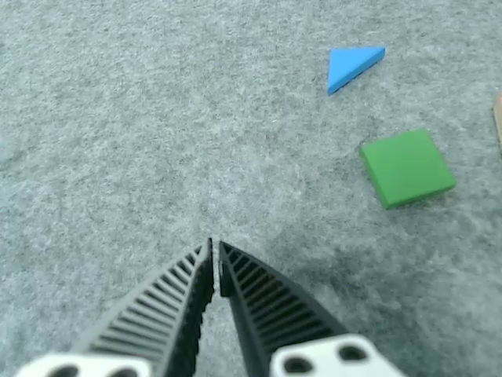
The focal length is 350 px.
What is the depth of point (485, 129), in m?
0.198
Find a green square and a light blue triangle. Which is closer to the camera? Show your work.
Green square: pixel (409, 170), depth ≈ 18.2 cm
Light blue triangle: pixel (349, 63), depth ≈ 22.7 cm
Comparison: 18.2 < 22.7
Closer: green square
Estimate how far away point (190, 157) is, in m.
0.225
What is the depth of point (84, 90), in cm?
27.7
